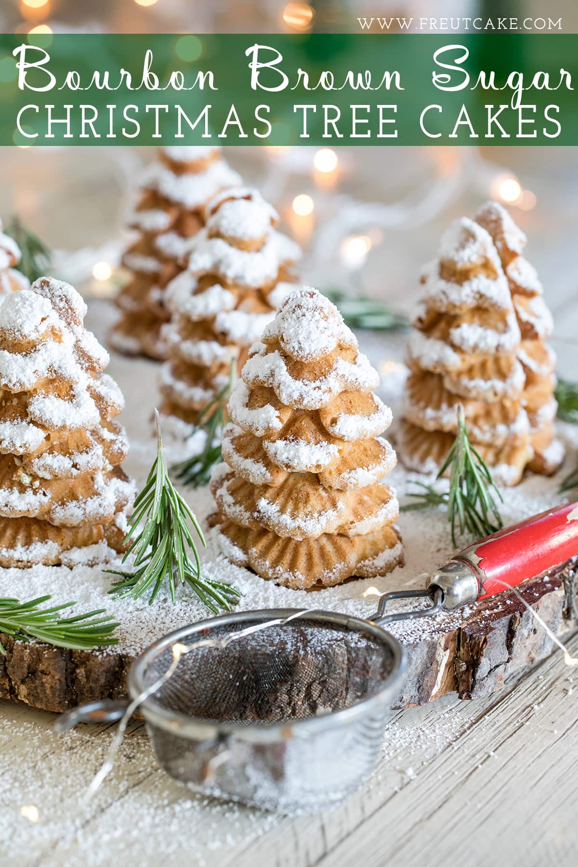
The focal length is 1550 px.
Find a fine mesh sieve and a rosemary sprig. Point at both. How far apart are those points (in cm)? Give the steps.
Fine mesh sieve: at (263, 705), depth ≈ 44.8 cm
Rosemary sprig: at (166, 545), depth ≈ 46.8 cm
Gap across the image ≈ 5.4 cm
Depth gap = 46.8 - 44.8 = 2.0 cm
Total distance = sqrt(gap across the image^2 + depth gap^2) = sqrt(5.4^2 + 2.0^2) = 5.8 cm
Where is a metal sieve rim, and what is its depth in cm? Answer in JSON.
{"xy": [265, 728], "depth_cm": 38.7}
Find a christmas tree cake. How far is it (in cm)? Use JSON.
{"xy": [308, 454], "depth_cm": 46.3}
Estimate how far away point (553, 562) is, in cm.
47.2
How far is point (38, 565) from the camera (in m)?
0.48
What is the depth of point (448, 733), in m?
0.45
